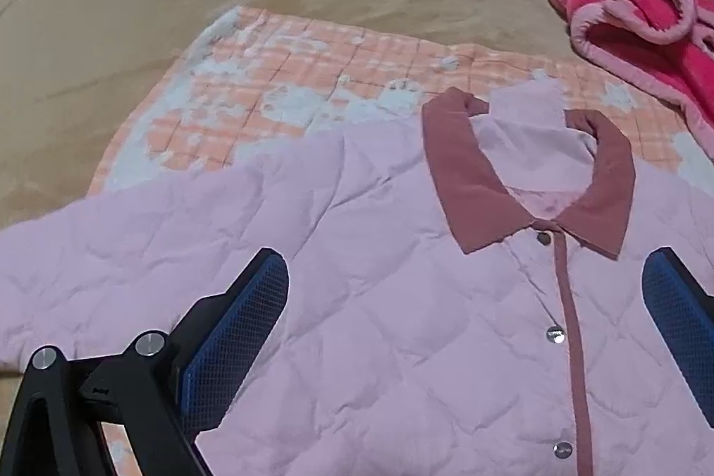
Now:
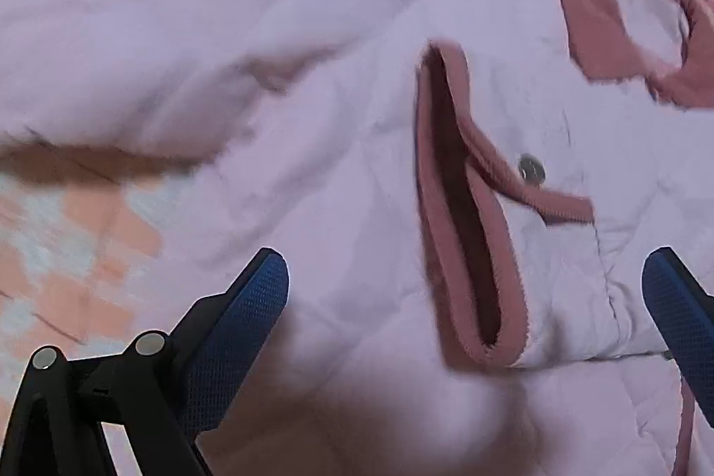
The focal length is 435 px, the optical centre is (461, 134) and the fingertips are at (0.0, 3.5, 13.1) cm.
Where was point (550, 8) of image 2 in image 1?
[428, 198]
